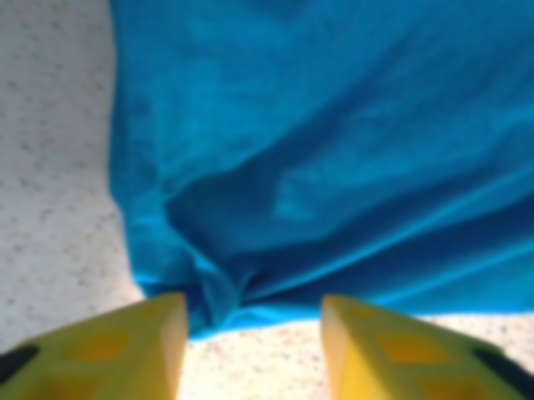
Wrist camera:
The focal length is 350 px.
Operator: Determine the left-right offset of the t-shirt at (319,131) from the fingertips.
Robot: Best guess: 23 mm right.
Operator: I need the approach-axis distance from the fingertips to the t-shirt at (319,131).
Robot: 51 mm forward.
